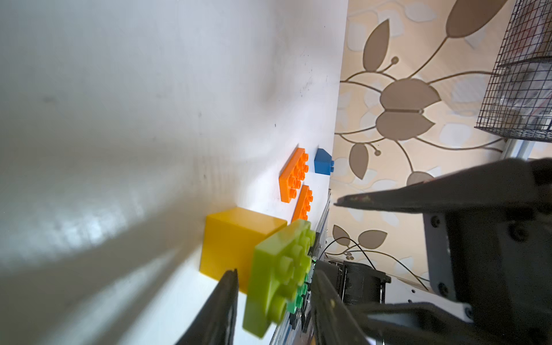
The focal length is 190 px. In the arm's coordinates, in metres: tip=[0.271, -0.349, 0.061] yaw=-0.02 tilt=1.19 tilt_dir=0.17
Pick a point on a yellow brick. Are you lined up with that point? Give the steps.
Yellow brick: at (233, 242)
Going straight down, the gripper lands at: (249, 271)
Error right in the image ≈ 0.002 m
Error up in the image ≈ 0.013 m
Image right, in the arm's axes = (cos(yaw), sin(yaw)) = (cos(-0.02), sin(-0.02)) = (1.000, -0.020)
Image up, in the arm's axes = (-sin(yaw), cos(yaw)) = (0.020, 1.000)
Move = error right × image right + error up × image up = 0.002 × (1.000, -0.020) + 0.013 × (0.020, 1.000) = (0.002, 0.013) m
Goal = tip + move = (0.271, -0.349) + (0.002, 0.013) = (0.273, -0.336) m
Length of the move = √(0.002² + 0.013²) = 0.013 m
Lined up (within 0.02 m)? 0.013 < 0.02, so yes
